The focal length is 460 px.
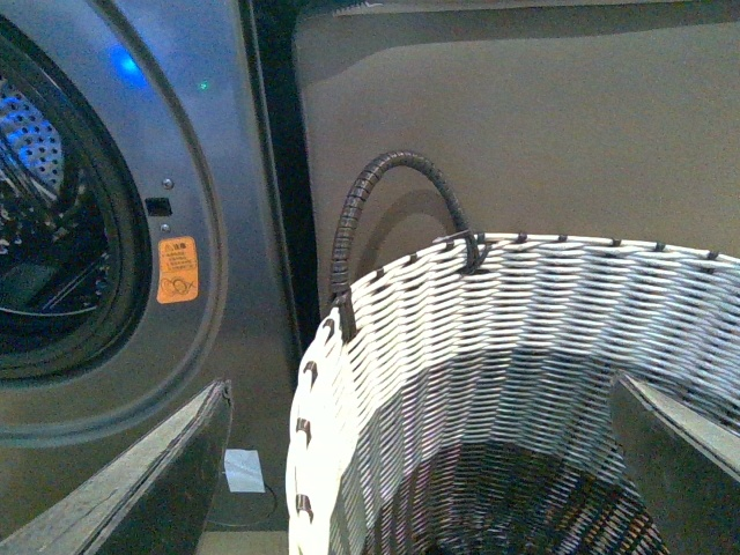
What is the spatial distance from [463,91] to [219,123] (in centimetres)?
17.9

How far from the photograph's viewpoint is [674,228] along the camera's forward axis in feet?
1.253

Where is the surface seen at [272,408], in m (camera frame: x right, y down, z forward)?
(-0.101, 0.129, 0.473)

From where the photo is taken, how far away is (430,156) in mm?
360

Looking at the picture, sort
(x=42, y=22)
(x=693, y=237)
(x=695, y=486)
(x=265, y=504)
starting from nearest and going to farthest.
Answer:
(x=695, y=486) < (x=42, y=22) < (x=693, y=237) < (x=265, y=504)

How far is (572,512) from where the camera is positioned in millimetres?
508

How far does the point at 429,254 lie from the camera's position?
0.357 m

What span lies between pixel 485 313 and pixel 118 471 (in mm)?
375

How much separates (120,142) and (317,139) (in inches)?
5.75

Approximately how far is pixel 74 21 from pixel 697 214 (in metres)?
0.483

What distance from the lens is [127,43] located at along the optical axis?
1.002 feet

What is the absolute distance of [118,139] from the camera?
340mm

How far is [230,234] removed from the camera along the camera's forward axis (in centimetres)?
37.7

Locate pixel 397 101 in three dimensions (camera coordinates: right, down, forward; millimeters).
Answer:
(20, -135, 341)

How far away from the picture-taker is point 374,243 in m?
0.405

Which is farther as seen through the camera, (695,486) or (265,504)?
(265,504)

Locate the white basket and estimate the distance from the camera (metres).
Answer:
(486, 348), 0.438 metres

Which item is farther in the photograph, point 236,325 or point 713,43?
point 236,325
